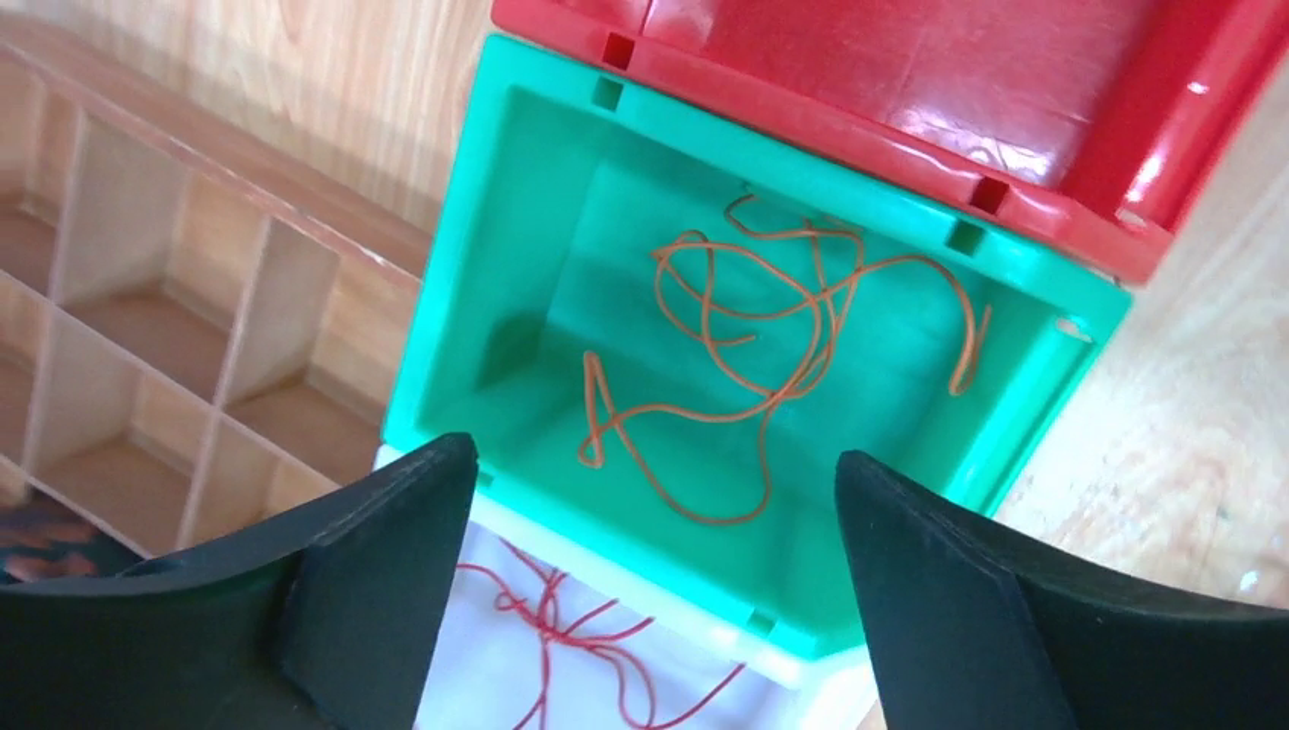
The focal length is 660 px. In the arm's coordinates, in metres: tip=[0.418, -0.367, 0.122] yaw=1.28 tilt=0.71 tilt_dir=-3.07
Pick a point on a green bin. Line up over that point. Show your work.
Green bin: at (503, 304)
Spot straight below the gripper: (734, 367)
Offset right in the picture ≈ -0.068 m
Offset up in the picture ≈ 0.025 m
Picture right, in the arm's axes = (cos(yaw), sin(yaw)) = (cos(1.28), sin(1.28)) = (0.287, 0.958)
Picture up, in the arm's axes = (-sin(yaw), cos(yaw)) = (-0.958, 0.287)
Move = offset right · picture right + offset up · picture up = -0.068 · (0.287, 0.958) + 0.025 · (-0.958, 0.287) = (-0.043, -0.058) m
New position = tip + move = (0.418, -0.367) + (-0.043, -0.058) = (0.375, -0.425) m
Length of the move = √((-0.043)² + (-0.058)²) = 0.072 m
Lined up before the move (within 0.02 m)? 0.072 ≥ 0.02, so no
